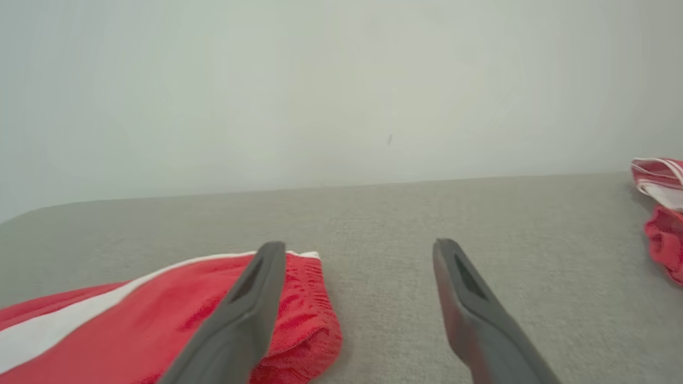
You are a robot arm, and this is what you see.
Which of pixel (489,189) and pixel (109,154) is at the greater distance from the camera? Pixel (109,154).
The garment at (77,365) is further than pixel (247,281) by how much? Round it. 9 centimetres.
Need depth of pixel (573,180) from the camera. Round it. 35 centimetres.
